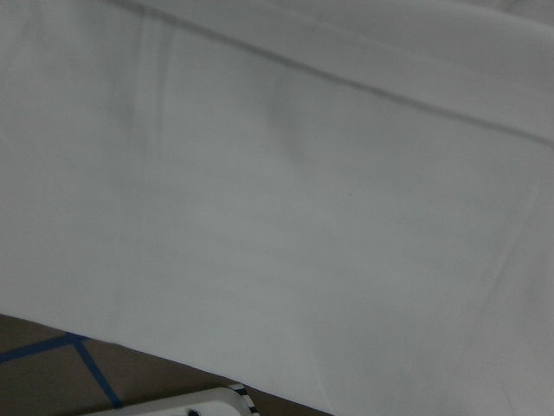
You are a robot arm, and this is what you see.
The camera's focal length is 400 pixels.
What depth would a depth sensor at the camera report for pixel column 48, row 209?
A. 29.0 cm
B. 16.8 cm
A. 29.0 cm
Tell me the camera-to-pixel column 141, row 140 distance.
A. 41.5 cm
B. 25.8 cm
B. 25.8 cm
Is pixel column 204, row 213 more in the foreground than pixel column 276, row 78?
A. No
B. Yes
A. No
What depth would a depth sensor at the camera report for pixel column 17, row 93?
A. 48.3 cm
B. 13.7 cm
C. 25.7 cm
C. 25.7 cm
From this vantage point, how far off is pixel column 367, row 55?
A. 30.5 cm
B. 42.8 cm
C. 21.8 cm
C. 21.8 cm
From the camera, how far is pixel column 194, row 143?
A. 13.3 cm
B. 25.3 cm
B. 25.3 cm
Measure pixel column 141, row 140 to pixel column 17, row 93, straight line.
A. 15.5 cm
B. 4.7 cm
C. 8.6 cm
C. 8.6 cm
